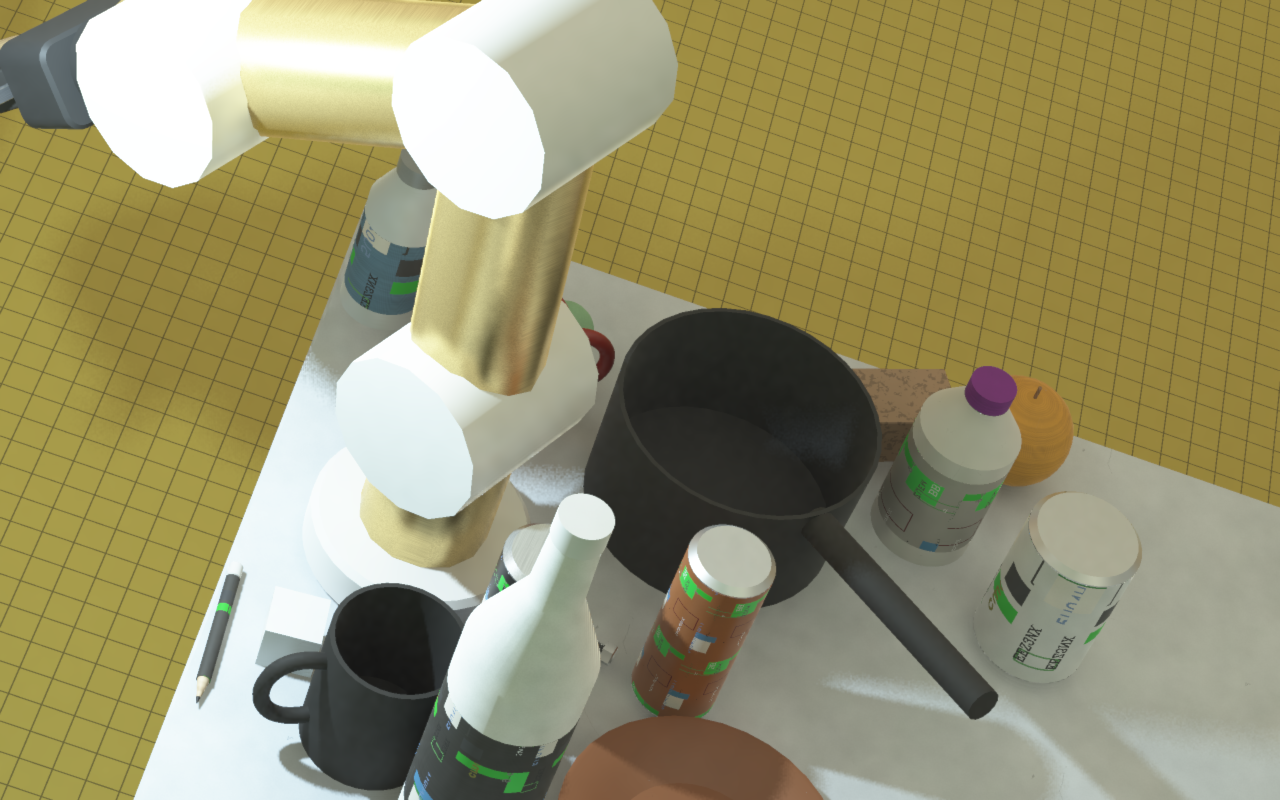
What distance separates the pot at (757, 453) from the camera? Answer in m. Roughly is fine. 2.2m
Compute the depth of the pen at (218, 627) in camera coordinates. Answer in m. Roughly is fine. 2.0m
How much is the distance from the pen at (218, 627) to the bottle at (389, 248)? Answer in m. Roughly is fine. 0.3m
